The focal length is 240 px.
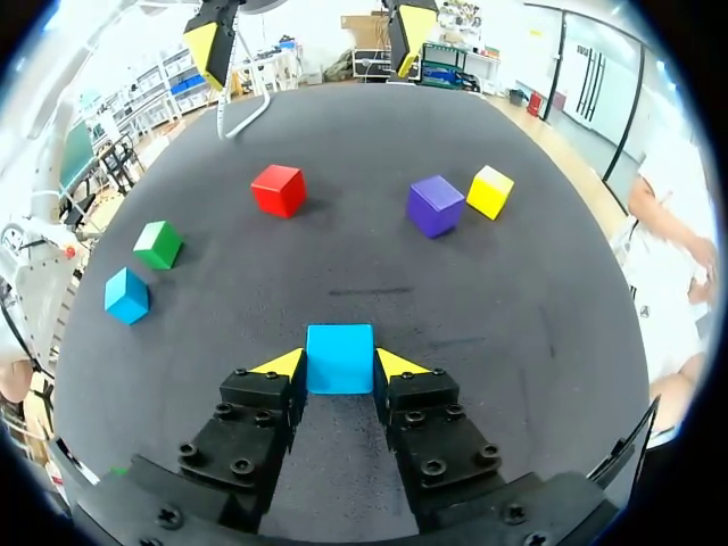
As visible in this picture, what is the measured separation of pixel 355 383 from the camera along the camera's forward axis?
0.10m

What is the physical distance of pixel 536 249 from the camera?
15.9 cm

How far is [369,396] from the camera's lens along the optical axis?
4.47 inches

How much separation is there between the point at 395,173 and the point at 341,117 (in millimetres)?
159

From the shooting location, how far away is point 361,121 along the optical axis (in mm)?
289

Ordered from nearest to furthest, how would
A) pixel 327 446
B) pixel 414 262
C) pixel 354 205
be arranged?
1. pixel 327 446
2. pixel 414 262
3. pixel 354 205

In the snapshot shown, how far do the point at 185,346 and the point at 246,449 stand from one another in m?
0.12

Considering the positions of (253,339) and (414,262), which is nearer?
(253,339)

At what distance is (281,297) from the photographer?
0.15 meters

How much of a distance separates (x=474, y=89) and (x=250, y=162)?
14.851 ft

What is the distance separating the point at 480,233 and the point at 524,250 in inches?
1.73

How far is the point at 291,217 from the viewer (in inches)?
7.38

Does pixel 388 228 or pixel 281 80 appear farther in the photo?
pixel 281 80

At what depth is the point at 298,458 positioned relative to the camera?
93 mm

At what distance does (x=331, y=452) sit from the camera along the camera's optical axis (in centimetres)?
9.6

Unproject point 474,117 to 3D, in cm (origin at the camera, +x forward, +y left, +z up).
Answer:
(31.2, -21.7, 25.0)

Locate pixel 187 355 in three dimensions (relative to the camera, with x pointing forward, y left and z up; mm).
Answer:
(125, 107, -61)

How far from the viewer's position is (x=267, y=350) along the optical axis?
129mm

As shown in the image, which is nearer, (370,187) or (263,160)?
(370,187)

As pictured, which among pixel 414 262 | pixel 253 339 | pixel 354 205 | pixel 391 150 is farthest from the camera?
pixel 391 150

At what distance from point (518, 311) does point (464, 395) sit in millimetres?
70

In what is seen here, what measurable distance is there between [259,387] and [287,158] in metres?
0.24

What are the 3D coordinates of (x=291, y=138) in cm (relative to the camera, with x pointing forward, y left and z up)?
(27.0, 7.1, 16.0)
